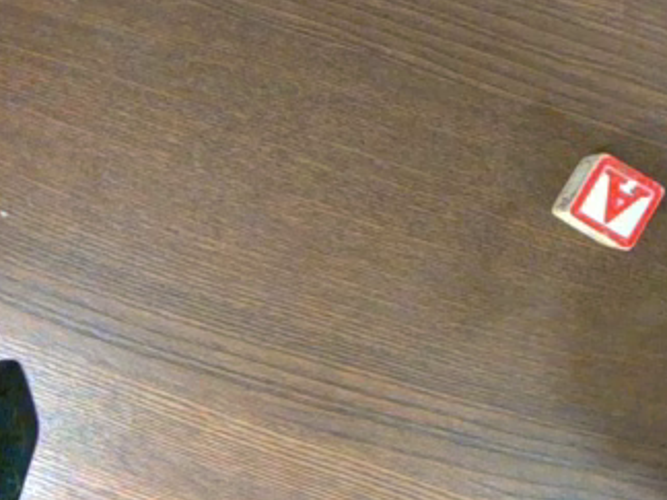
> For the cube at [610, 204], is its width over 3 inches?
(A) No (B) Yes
(A) No
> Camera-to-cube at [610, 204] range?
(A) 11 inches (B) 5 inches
(A) 11 inches
